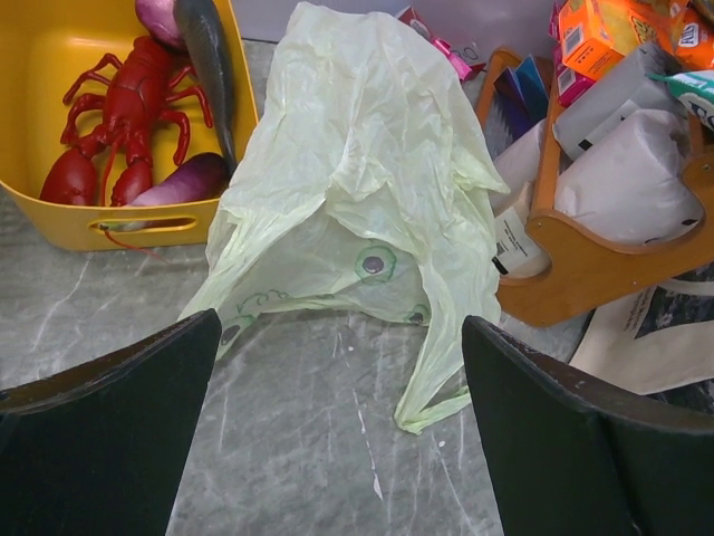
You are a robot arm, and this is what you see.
* **point <569, 182> depth estimate:** 44.4 centimetres.
* **point-to-point distance the red lobster at <123, 101>–point <369, 343>:** 35.4 centimetres.
* **viewer distance to the red lobster at <123, 101>:** 42.5 centimetres.
